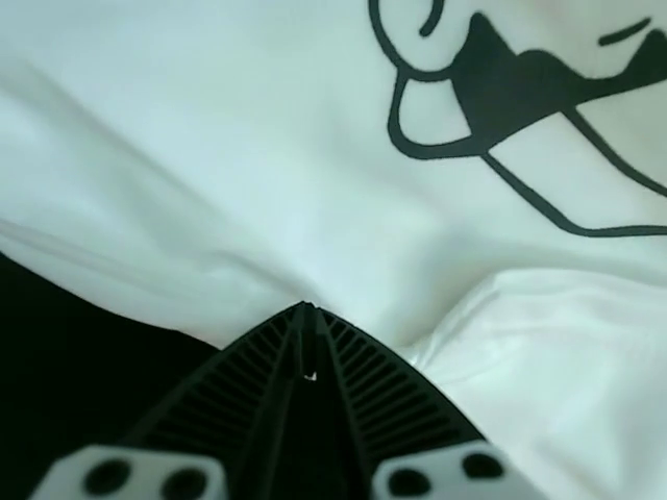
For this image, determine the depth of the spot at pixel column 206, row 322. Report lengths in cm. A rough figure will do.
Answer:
Roughly 14 cm
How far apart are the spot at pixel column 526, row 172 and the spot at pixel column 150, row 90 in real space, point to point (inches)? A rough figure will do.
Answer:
Roughly 4 in
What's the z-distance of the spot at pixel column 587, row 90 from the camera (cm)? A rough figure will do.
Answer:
Roughly 12 cm
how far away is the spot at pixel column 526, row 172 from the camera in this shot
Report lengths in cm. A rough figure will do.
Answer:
Roughly 12 cm
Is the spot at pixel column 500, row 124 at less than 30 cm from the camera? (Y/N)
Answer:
Y
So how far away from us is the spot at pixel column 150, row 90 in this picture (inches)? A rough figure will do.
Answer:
Roughly 5 in
